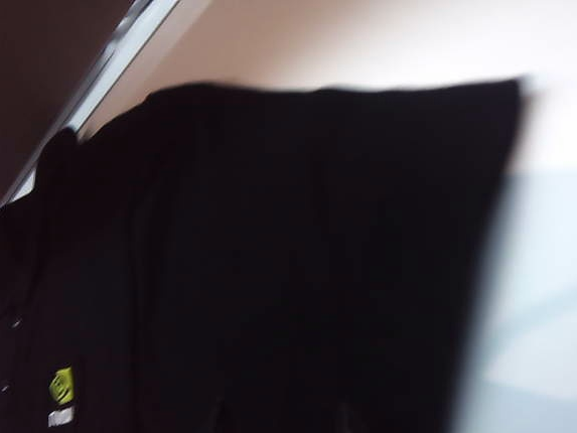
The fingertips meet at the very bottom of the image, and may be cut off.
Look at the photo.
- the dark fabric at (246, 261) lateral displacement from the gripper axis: 2 cm to the left
